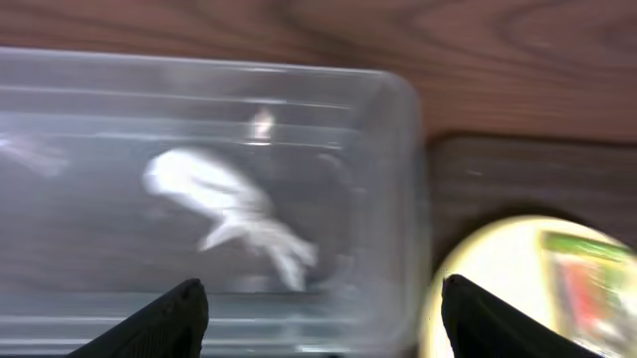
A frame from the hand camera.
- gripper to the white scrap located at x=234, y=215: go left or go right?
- Left
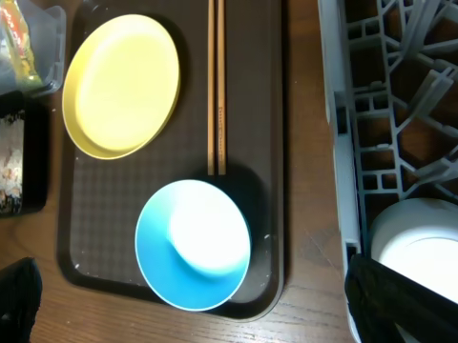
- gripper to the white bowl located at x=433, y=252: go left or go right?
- Right
